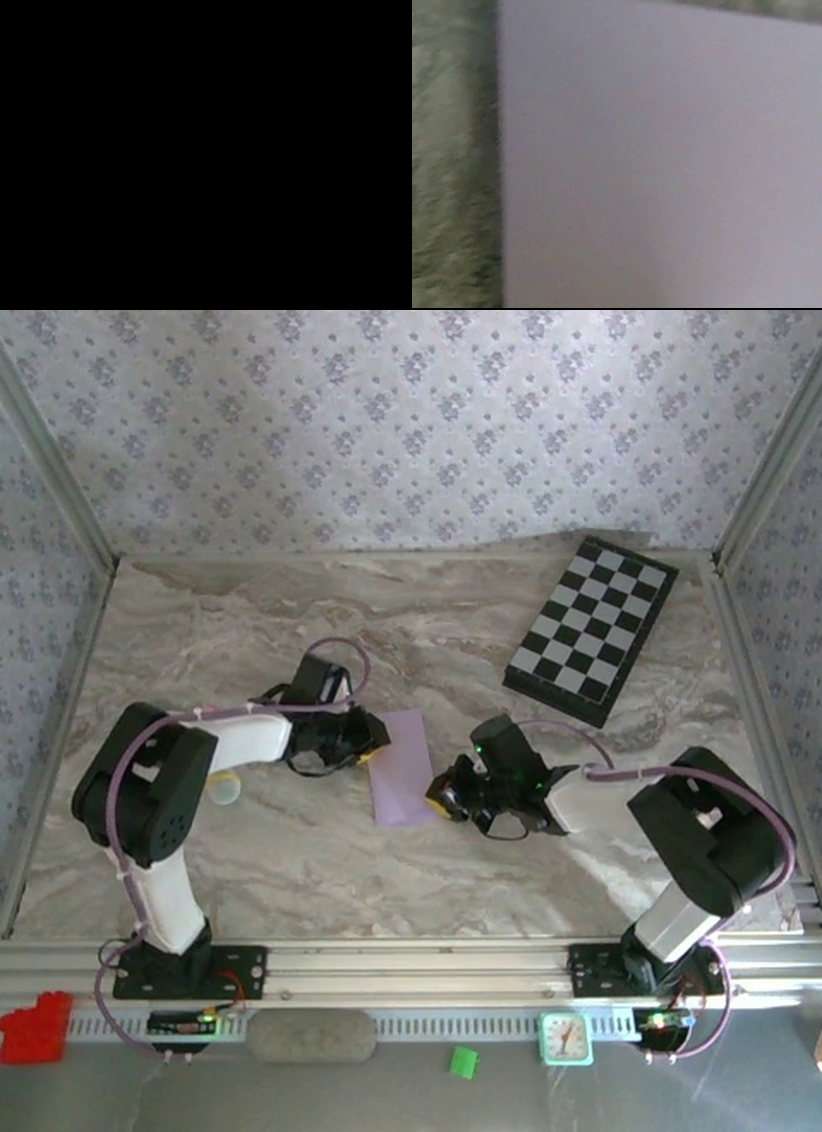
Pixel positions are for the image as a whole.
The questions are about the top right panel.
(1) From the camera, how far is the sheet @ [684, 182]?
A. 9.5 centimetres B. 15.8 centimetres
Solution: A
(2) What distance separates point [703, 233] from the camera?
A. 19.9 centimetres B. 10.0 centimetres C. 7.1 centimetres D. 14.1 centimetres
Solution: B
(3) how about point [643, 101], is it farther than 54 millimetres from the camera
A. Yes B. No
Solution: A
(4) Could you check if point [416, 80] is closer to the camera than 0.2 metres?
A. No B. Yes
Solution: B
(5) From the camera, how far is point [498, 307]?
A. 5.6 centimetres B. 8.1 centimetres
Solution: B
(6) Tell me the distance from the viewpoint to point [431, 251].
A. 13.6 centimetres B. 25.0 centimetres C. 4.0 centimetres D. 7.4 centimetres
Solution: D
